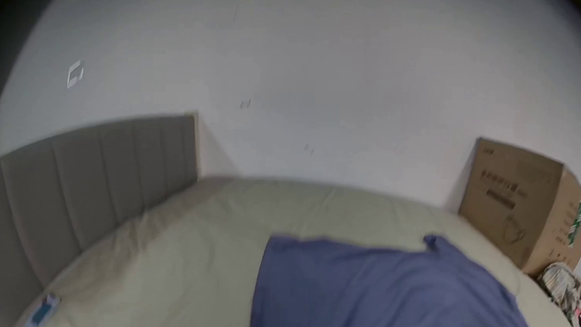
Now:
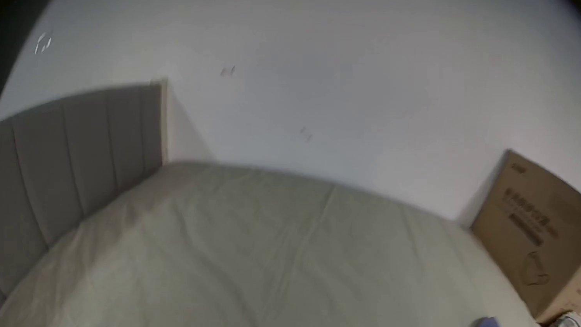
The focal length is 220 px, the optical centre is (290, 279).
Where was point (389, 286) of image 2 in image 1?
[372, 234]
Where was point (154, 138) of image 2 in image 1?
[192, 158]
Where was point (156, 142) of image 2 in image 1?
[193, 161]
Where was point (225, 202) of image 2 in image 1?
[254, 197]
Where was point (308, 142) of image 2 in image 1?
[311, 156]
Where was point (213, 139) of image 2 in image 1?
[237, 158]
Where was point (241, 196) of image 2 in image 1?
[265, 194]
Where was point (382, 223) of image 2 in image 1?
[371, 206]
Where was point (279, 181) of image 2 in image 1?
[291, 185]
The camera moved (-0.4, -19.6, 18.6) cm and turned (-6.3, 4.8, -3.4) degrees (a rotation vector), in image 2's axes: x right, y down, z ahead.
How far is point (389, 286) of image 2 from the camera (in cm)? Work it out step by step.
Match in image 1: (372, 234)
Lens distortion: too large to triangulate
Estimated depth ≈ 40.7 cm
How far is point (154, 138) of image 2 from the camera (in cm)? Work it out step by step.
Match in image 1: (192, 158)
Lens distortion: too large to triangulate
Estimated depth ≈ 63.4 cm
